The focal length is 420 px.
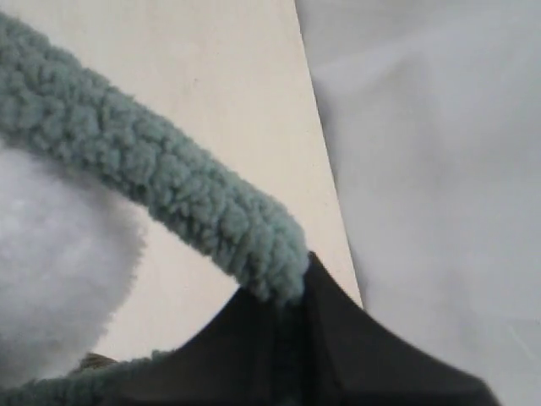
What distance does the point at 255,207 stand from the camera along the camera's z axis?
0.327 feet

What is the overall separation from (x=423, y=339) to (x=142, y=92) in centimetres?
39.0

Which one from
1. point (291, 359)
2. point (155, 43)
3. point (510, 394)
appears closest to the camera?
point (291, 359)

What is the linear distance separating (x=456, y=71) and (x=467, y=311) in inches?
9.18

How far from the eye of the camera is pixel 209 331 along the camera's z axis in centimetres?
7.6

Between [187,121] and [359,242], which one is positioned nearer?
[187,121]

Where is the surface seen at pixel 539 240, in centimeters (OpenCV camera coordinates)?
(22.3, 4.4, 34.8)

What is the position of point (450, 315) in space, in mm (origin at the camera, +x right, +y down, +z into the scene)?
(186, 131, 432)

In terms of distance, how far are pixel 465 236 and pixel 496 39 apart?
0.17 m

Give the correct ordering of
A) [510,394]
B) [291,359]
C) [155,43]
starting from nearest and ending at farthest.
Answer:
[291,359] → [155,43] → [510,394]

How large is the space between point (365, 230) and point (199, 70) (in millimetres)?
253

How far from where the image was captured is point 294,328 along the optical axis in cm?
9.8

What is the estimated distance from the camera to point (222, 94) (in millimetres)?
372

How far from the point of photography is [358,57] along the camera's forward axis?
40.6 cm

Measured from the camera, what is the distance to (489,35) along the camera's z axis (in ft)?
1.06

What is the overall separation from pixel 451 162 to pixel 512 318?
0.15 meters

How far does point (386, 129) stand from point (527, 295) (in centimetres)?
19.3

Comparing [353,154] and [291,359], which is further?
[353,154]

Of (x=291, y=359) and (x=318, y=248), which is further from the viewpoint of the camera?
(x=318, y=248)

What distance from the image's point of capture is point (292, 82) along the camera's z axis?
44.0 cm

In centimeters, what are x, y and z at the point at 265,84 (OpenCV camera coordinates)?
(-0.4, -10.3, 41.3)

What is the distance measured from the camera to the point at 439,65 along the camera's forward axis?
0.36m

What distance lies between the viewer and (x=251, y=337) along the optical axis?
0.07m
